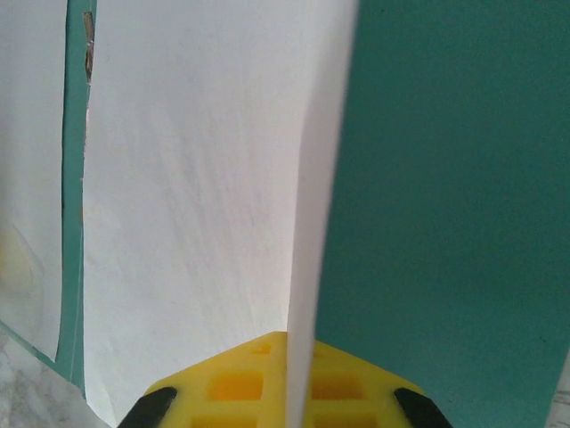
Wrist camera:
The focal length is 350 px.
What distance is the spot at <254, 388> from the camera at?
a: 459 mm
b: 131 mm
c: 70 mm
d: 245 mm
c
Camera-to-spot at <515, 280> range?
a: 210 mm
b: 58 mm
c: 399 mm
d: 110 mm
d
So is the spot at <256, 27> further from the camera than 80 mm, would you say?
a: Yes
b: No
a
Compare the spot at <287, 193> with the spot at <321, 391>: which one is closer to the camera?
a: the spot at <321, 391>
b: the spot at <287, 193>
a
